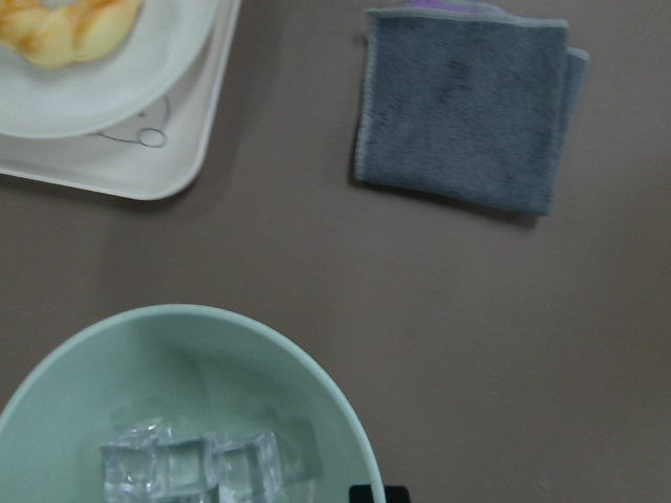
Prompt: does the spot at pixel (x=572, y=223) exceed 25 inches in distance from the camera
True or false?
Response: False

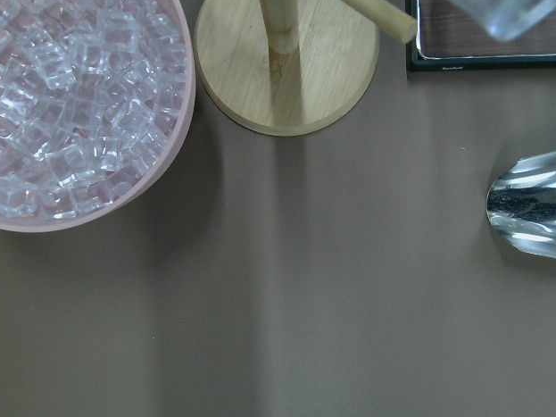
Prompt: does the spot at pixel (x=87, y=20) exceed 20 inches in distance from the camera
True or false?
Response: False

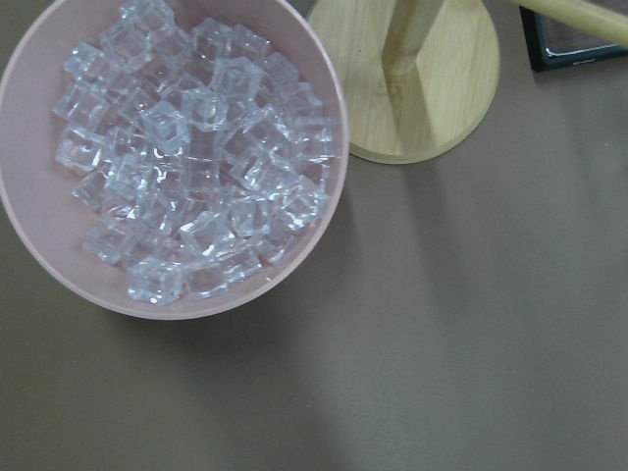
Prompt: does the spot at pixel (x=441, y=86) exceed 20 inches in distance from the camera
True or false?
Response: False

